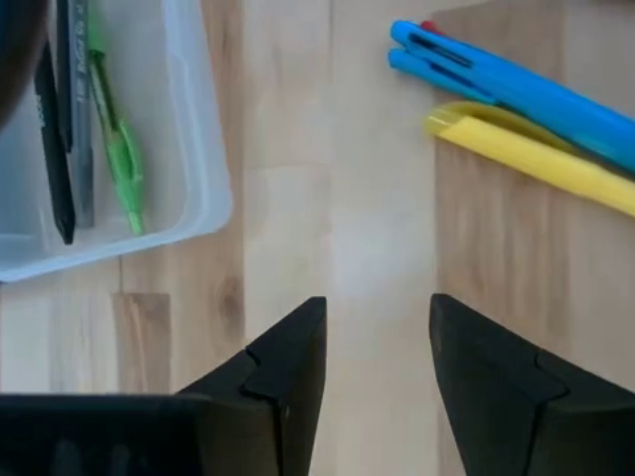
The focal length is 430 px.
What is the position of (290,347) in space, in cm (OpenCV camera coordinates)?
(-0.5, 1.9, 7.6)

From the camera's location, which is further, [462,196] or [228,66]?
[228,66]

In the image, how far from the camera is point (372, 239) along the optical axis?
0.577 ft

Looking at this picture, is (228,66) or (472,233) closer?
(472,233)

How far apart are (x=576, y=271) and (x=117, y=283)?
215 millimetres

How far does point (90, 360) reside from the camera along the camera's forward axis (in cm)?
23.7

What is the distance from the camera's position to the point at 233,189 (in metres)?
0.203

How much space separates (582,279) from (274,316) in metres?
0.124

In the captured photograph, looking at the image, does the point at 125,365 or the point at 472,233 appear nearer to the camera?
the point at 472,233

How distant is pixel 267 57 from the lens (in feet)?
0.647

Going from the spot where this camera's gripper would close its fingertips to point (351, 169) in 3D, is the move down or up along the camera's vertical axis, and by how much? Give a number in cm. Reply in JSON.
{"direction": "up", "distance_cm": 4.9}

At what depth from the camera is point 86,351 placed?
239 millimetres

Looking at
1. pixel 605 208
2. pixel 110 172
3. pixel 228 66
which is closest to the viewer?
pixel 605 208

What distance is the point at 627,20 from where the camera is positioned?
14.1 centimetres

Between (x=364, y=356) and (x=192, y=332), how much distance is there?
0.087 m

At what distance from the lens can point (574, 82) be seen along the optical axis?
0.147 m

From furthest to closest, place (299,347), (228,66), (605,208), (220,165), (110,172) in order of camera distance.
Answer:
1. (110,172)
2. (228,66)
3. (220,165)
4. (605,208)
5. (299,347)

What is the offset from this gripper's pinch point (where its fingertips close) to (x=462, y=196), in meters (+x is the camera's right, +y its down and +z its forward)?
(0.039, -0.036, 0.053)

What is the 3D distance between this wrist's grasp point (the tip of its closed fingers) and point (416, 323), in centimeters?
6.5

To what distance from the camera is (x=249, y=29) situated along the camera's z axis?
0.201 metres

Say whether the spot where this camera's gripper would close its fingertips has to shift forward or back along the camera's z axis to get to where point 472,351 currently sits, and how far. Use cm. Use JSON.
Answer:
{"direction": "back", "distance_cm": 3.3}

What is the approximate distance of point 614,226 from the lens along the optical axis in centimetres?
14.1

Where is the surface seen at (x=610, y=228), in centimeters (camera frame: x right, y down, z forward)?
(10.1, -0.3, 14.2)

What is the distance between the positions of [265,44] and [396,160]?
84 mm

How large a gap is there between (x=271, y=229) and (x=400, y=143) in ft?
0.222

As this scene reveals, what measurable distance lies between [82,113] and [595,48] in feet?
0.759

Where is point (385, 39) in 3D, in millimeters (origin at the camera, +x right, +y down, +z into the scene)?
(28, -82, 175)
